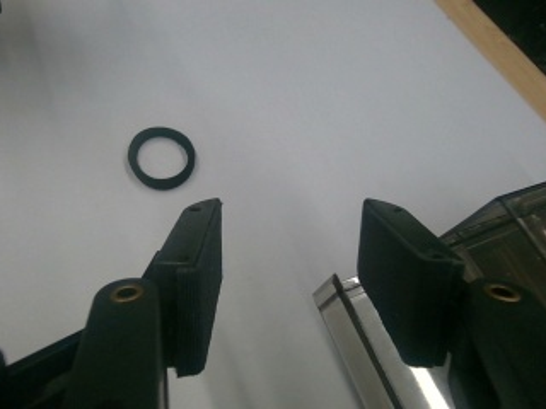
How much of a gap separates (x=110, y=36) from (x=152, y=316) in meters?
0.30

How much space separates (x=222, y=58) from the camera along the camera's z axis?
1.031 ft

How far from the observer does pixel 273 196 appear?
259 mm

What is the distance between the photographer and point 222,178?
0.842ft

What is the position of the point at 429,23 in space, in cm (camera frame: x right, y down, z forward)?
(17.3, -20.2, 42.0)

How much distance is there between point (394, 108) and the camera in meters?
0.34

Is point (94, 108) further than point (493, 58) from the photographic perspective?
No

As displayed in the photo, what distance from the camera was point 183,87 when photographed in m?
0.29

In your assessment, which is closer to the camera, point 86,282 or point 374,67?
point 86,282

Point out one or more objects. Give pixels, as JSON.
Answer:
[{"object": "ring", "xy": [162, 157]}]

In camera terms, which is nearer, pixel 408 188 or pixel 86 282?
pixel 86 282

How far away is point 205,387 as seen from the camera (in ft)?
0.63

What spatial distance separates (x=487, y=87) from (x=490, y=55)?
0.206 ft

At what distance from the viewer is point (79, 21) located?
11.65 inches

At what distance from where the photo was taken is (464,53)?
1.333ft

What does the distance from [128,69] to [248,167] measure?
0.413 ft

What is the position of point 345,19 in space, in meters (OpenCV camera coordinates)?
(0.074, -0.191, 0.386)

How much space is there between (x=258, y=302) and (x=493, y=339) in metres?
0.17
